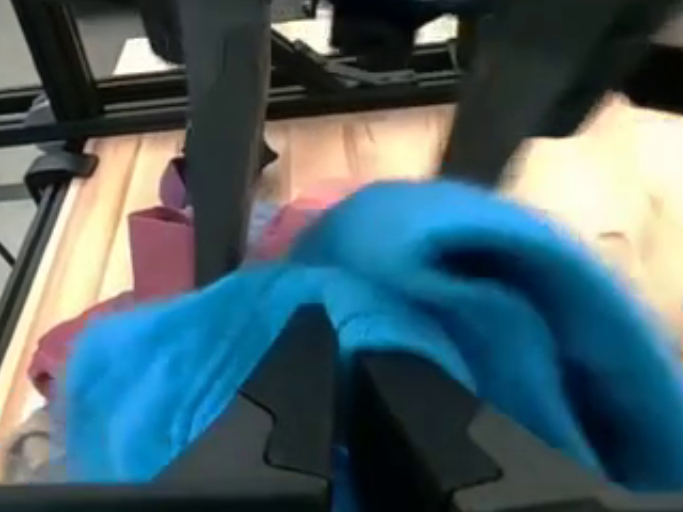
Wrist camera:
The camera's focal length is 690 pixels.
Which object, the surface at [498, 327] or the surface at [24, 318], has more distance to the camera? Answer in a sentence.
Between the surface at [498, 327] and the surface at [24, 318], the object deeper in the scene is the surface at [24, 318].
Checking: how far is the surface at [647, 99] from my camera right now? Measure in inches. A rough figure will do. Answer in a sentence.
The image puts the surface at [647, 99] at a depth of 7 in.
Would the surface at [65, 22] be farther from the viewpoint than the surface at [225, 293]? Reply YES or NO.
YES
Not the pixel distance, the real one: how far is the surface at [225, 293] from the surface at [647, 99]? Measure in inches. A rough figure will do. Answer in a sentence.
The surface at [225, 293] and the surface at [647, 99] are 5 in apart.
